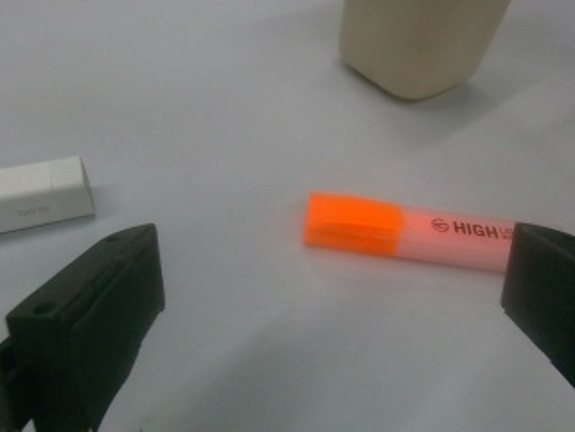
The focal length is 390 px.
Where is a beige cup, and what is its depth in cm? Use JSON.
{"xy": [414, 42], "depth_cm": 22.1}
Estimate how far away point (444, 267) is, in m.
0.171
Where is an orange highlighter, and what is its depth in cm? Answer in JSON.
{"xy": [356, 224], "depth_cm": 16.4}
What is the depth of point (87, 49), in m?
0.262
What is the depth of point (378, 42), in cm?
23.6
